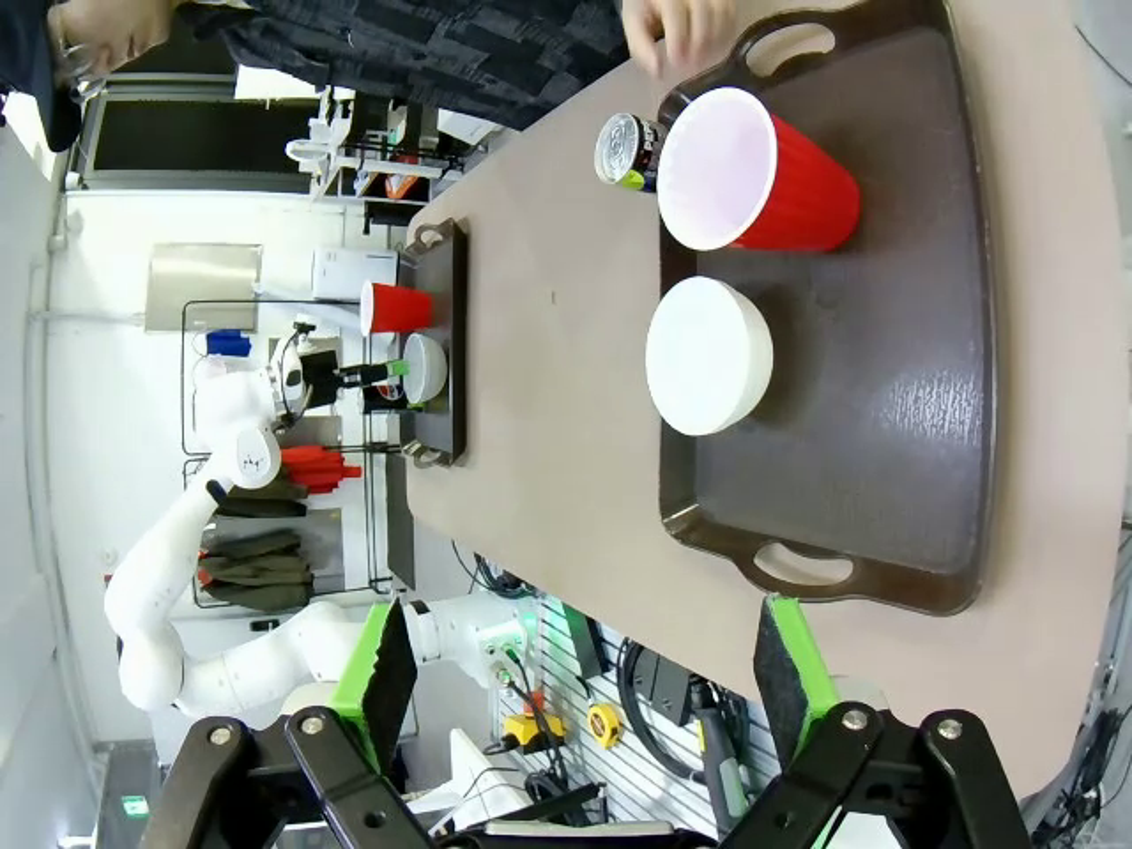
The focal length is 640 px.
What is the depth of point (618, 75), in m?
0.60
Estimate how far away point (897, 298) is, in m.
0.36
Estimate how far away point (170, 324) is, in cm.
379.1
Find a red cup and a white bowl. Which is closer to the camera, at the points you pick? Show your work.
Red cup: at (745, 181), depth: about 33.5 cm
White bowl: at (710, 349), depth: about 43.2 cm
Comparison: 33.5 < 43.2
Closer: red cup
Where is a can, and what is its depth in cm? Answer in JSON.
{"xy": [627, 154], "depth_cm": 47.4}
